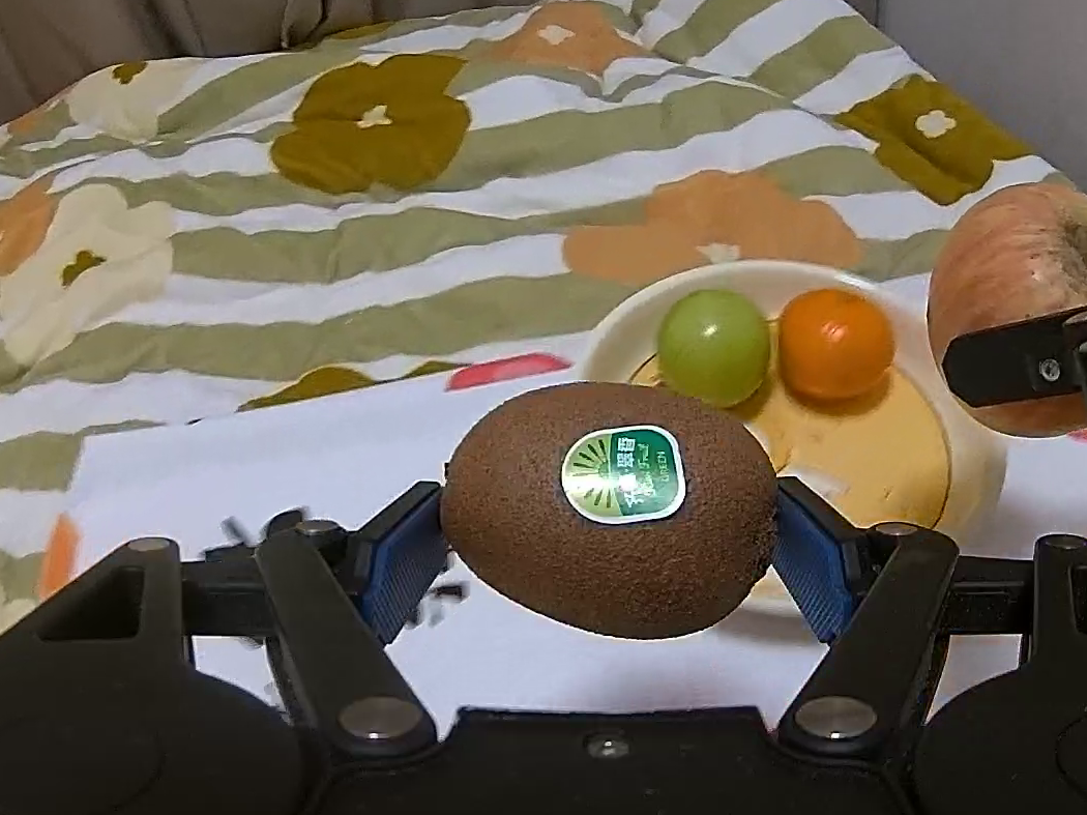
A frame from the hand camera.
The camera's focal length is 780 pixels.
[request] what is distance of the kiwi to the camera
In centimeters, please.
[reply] 12.3 cm.
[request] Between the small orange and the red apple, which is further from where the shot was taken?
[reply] The small orange.
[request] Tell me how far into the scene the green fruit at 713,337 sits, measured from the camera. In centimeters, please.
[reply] 34.5 cm.
